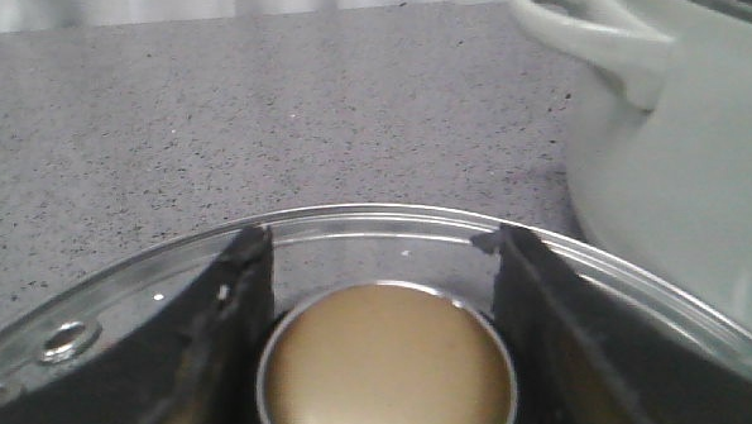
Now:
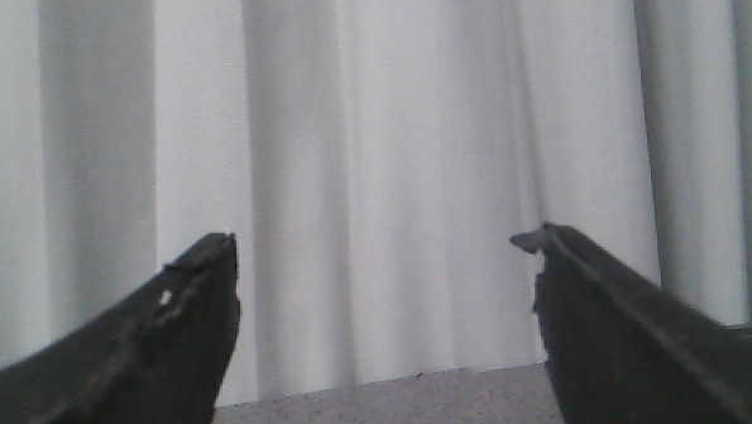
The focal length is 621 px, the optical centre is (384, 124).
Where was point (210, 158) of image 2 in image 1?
out of view
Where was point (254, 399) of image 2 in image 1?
[231, 15]
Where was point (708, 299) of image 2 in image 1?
out of view
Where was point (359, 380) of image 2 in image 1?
[340, 5]
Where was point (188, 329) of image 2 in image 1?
on the gripper
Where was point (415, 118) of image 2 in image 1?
out of view
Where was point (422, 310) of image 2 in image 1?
out of view
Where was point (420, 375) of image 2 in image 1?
[403, 4]
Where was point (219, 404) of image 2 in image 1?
[195, 16]
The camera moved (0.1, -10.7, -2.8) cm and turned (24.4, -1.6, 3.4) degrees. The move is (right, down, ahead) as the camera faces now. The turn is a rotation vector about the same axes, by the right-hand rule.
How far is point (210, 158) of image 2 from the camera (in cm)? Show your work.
Match in image 1: out of view, so can't triangulate
Depth ≈ 57.6 cm
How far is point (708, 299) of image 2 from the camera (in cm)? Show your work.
Match in image 1: out of view, so can't triangulate
Depth ≈ 65.8 cm
